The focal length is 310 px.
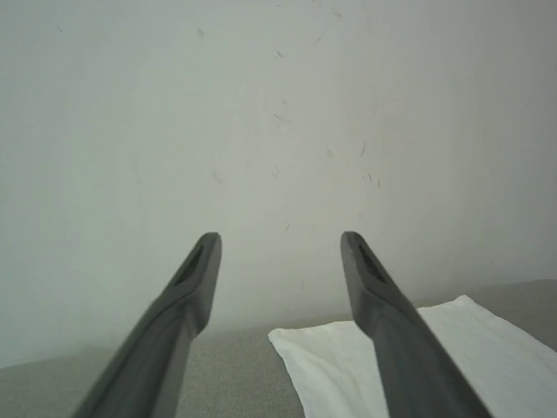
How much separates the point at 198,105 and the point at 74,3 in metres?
0.208

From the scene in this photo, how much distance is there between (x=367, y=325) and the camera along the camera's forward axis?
8.0 cm

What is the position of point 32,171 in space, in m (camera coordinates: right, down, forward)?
(-0.368, -0.056, 0.472)

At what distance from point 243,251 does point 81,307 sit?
0.950 feet

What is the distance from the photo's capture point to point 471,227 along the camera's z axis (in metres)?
0.640

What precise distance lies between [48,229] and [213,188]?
10.37 inches

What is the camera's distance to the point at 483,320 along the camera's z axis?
1.503 feet

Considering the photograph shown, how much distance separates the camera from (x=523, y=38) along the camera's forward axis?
53.7 cm

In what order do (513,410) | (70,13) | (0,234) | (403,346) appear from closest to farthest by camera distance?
(403,346) < (513,410) < (70,13) < (0,234)

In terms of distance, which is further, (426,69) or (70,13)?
(426,69)

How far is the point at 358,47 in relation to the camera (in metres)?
0.494

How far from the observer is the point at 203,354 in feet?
1.447

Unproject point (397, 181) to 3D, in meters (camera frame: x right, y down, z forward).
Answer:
(0.224, -0.052, 0.580)

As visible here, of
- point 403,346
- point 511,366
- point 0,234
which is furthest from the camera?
point 0,234

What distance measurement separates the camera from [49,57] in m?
0.429

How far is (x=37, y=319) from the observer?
0.541 metres

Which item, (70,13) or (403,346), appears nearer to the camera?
(403,346)

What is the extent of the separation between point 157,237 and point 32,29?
0.344m

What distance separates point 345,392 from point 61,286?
47.8 cm

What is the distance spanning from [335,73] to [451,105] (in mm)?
232

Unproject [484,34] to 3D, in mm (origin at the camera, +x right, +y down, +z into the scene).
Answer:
(368, -312, 523)

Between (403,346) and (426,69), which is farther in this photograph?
(426,69)

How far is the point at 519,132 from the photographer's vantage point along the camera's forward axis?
594mm
